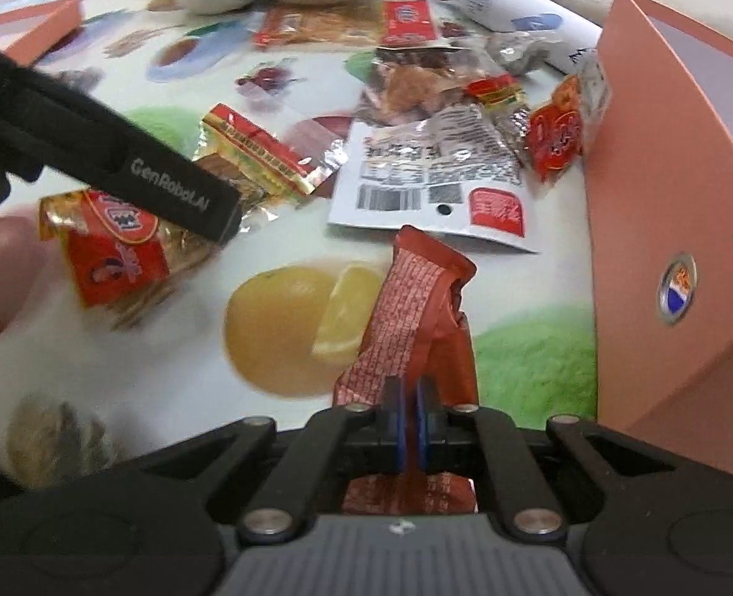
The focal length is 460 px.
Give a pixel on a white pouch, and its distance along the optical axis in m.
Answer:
(434,175), 0.253 m

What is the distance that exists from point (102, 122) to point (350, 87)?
26.8 centimetres

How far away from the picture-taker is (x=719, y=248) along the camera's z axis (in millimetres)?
111

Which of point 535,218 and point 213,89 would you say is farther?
point 213,89

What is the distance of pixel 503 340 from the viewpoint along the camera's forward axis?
0.20 m

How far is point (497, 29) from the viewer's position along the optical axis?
1.290 ft

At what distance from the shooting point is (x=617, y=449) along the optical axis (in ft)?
0.25

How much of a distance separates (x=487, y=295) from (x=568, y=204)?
99mm

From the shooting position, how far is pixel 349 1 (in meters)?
0.40

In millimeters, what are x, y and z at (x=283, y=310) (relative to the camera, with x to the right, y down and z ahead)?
(-36, 5, 197)

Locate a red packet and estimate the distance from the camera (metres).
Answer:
[419,305], 0.153 metres

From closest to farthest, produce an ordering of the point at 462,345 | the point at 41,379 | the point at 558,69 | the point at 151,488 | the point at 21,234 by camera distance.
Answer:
the point at 151,488 < the point at 462,345 < the point at 41,379 < the point at 21,234 < the point at 558,69

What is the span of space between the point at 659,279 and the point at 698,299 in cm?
3.2

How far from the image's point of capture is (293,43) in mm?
354

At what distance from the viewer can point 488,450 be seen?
3.08 inches

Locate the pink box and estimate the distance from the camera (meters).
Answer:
(701, 243), 0.123 meters

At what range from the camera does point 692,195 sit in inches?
5.24

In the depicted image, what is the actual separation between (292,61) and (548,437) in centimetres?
34.5

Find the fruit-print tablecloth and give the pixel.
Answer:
[278,322]

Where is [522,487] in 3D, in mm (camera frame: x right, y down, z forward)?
(23, 29, 64)

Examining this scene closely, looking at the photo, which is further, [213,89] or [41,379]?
[213,89]
